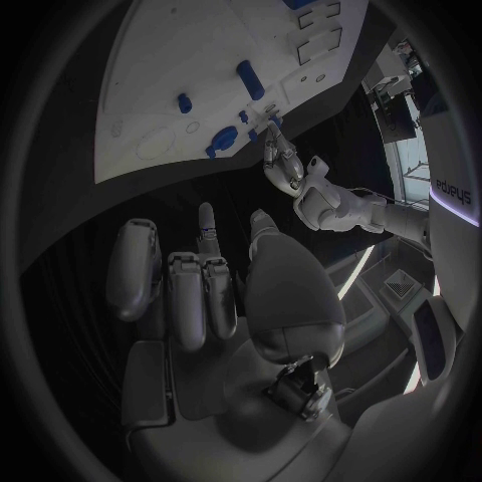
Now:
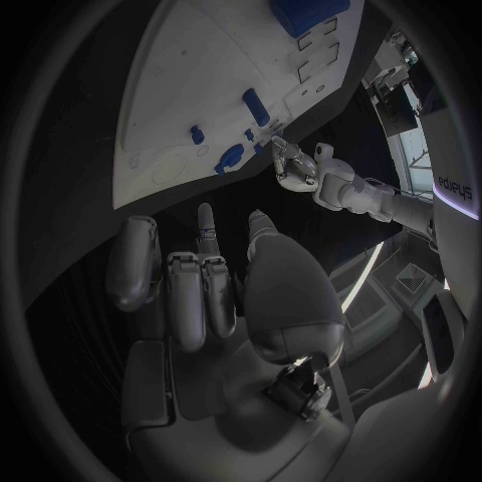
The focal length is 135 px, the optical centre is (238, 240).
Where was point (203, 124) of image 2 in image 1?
[192, 93]
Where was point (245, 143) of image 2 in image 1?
[239, 125]
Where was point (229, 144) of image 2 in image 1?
[222, 124]
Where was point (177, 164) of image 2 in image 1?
[164, 138]
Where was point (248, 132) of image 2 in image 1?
[242, 113]
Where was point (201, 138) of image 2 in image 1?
[188, 106]
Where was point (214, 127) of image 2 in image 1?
[205, 99]
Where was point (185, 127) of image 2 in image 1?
[172, 93]
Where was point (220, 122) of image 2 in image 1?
[211, 94]
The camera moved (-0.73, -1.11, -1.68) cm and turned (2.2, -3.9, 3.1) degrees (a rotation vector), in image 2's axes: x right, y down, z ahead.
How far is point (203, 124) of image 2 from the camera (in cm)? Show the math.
In image 1: (192, 93)
Lens distortion: too large to triangulate
Estimated depth ~ 13.0 cm
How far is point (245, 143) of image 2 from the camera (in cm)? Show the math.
In image 1: (239, 125)
Lens distortion: too large to triangulate
Estimated depth ~ 28.2 cm
